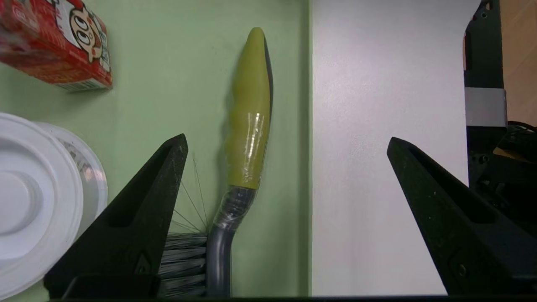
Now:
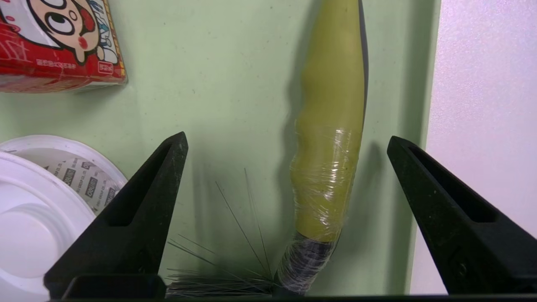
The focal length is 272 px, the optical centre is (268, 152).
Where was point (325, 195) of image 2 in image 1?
[248, 154]
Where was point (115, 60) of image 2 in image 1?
[108, 69]
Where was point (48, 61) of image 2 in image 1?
[74, 53]
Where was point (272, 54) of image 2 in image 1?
[216, 78]
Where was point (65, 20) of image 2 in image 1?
[86, 36]
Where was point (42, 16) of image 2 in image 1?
[75, 31]
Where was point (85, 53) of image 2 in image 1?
[93, 58]
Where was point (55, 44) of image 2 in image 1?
[79, 47]
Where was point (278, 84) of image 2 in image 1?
[220, 96]
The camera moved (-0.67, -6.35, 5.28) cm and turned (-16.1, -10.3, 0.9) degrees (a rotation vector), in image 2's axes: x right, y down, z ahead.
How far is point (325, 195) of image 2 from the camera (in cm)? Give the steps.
Same point in image 1: (248, 154)
Lens distortion: small
Without the rotation = (248, 154) rotated by (16.1, 10.3, -0.9) degrees = (297, 75)
Parallax in y = 75 - 195 = -120 px
Pixels from centre = 75 - 152 = -77 px
Depth = (focal length * move down - pixels from centre * move ahead) / parallax = (272 * (-6.35) - (-77) * 5.28) / (-120) = (-1727.2 - (-406.56)) / (-120) = -1320.64 / (-120) = 11.0 cm
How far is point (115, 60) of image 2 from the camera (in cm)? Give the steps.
Same point in image 1: (108, 69)
Lens distortion: small
Without the rotation = (108, 69) rotated by (16.1, 10.3, -0.9) degrees = (151, -10)
Parallax in y = -10 - 60 = -70 px
Pixels from centre = -10 - 152 = -162 px
Depth = (focal length * move down - pixels from centre * move ahead) / parallax = (272 * (-6.35) - (-162) * 5.28) / (-70) = (-1727.2 - (-855.36)) / (-70) = -871.84 / (-70) = 12.5 cm
